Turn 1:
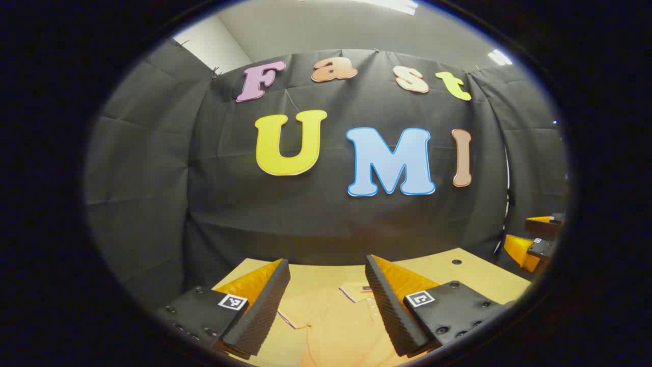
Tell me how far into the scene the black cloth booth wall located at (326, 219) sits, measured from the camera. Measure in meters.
0.674 m.
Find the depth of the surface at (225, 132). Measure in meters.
0.726 m.
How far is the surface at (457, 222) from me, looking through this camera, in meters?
0.645 m.
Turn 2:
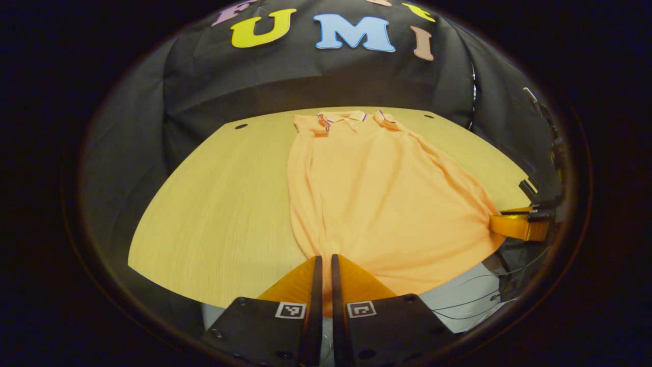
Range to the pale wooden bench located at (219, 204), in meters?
0.222 m.
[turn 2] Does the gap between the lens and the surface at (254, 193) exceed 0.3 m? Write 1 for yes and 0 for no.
0
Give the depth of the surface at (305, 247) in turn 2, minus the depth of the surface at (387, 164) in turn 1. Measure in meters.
-0.487 m.
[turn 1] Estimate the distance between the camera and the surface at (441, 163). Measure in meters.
0.637 m.
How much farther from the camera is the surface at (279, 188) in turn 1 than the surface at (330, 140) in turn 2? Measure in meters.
0.307 m.
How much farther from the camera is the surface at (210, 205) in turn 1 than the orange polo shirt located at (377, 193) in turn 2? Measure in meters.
0.469 m.
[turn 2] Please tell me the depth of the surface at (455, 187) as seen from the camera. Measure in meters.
0.222 m.
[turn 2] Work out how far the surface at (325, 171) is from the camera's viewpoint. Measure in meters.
0.283 m.
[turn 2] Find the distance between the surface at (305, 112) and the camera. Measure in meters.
0.647 m.
